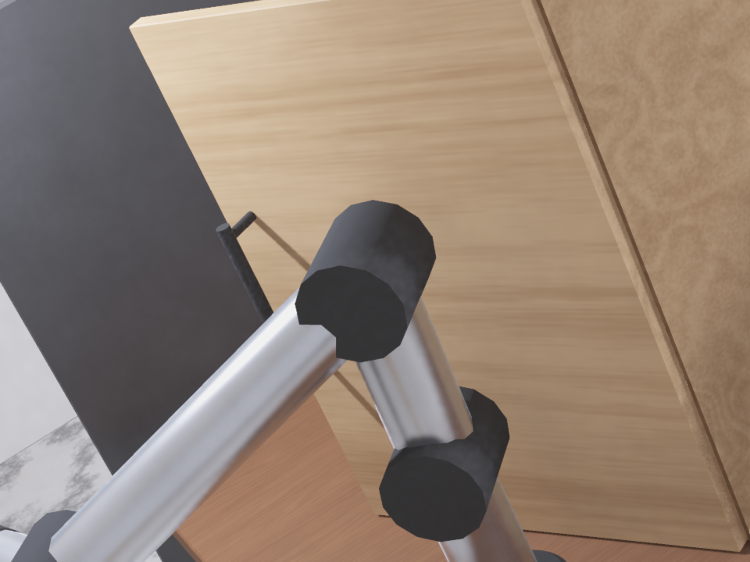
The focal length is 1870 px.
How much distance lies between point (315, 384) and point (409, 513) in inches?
4.64

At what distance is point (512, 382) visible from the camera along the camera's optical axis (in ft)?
4.34

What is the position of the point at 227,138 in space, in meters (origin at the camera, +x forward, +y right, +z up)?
(1.336, -0.105, 0.102)

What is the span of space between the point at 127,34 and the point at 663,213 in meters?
0.63

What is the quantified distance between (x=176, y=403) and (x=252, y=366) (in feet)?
1.94

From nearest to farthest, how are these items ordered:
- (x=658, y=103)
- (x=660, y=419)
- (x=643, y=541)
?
(x=658, y=103) → (x=660, y=419) → (x=643, y=541)

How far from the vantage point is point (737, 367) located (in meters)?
1.26

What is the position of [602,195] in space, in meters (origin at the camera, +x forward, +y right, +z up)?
(1.174, 0.143, 0.054)

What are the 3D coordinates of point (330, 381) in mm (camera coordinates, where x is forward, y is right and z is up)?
(1444, -35, -78)

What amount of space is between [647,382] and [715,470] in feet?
0.28

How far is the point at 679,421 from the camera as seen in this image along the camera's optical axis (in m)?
1.25

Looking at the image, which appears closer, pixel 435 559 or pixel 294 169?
pixel 294 169

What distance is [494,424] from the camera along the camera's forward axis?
4.134 feet

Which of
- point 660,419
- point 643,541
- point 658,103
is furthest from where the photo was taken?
point 643,541

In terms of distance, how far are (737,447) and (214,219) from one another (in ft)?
2.05

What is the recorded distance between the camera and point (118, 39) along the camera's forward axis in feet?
5.39

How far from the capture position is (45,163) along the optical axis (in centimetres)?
164.6

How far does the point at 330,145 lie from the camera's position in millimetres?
1280

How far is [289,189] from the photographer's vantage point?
1332 mm

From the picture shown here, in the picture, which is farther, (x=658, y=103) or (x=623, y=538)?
(x=623, y=538)

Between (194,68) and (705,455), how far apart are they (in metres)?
0.44

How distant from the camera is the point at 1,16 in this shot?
1.59 metres

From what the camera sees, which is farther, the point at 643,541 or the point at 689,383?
the point at 643,541
